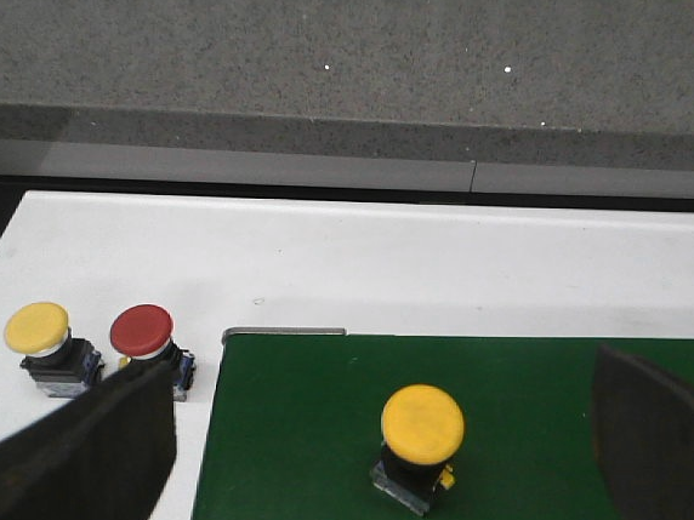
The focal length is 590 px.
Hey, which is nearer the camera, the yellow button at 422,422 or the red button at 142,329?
the yellow button
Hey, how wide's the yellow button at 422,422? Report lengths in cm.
3.8cm
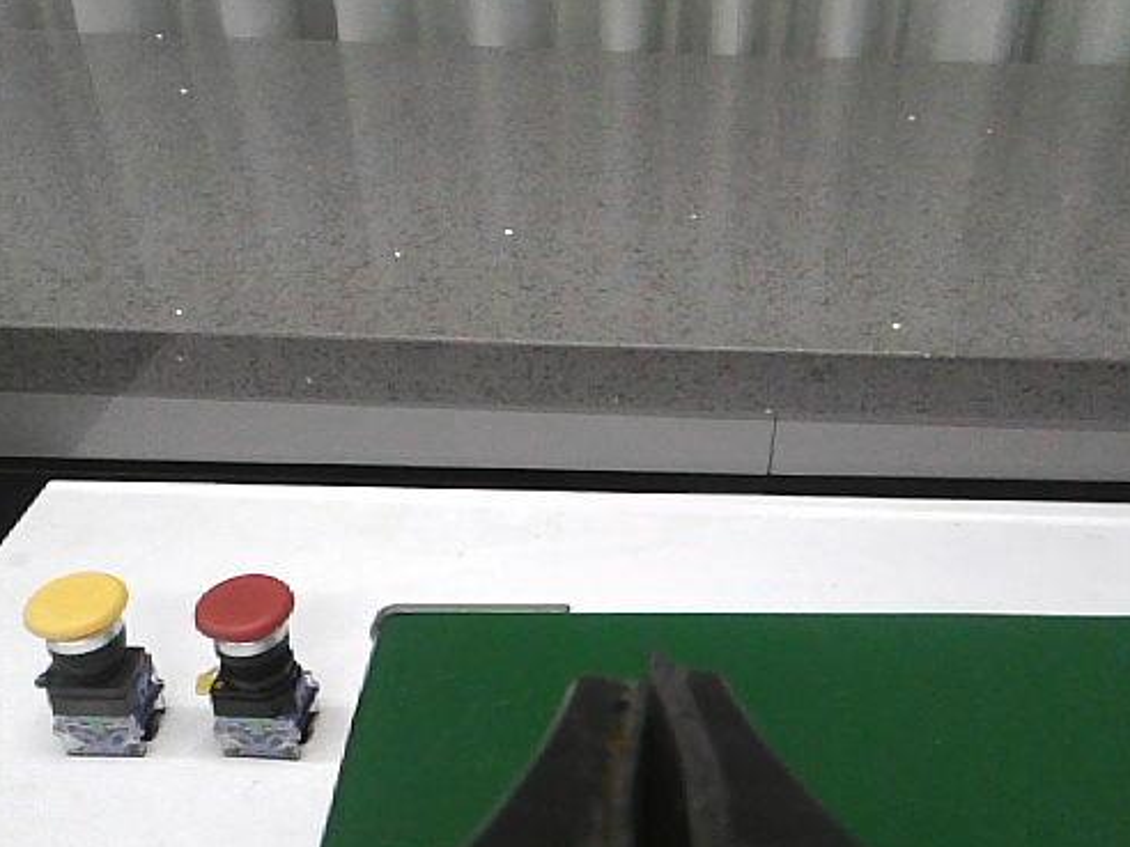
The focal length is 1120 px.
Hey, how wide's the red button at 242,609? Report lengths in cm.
3.7cm
